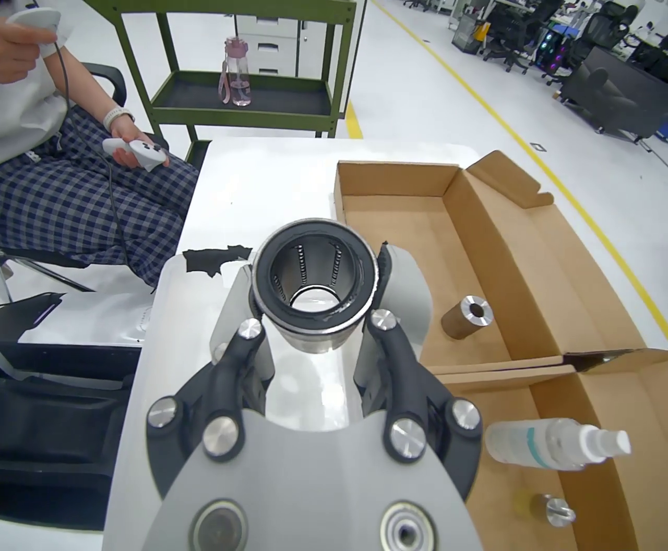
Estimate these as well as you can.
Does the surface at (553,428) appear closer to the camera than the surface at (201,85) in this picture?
Yes.
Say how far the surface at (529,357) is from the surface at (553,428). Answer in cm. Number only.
11.3
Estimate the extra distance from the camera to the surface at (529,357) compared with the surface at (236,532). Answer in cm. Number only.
23.2
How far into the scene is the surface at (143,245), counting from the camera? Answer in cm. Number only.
51.5
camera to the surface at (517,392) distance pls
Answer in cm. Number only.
28.1
